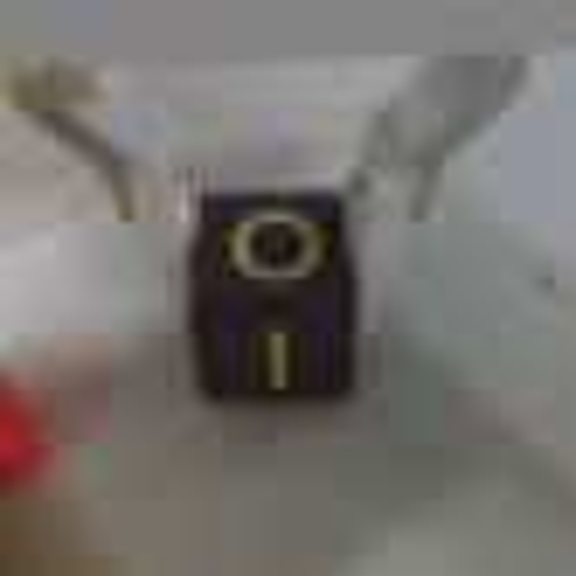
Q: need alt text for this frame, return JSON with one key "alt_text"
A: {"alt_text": "Wrist camera view of two pale gripper fingers on either side of a dark purple block with yellow markings, on a light surface with part of a red object at the left edge."}
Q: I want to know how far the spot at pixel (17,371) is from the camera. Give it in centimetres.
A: approx. 17.9cm
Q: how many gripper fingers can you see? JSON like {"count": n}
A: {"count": 2}
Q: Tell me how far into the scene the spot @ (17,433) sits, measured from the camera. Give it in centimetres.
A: approx. 14.9cm
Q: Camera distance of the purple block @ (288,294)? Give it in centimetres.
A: approx. 15.7cm
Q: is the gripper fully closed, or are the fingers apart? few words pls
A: Fingers apart, partly open
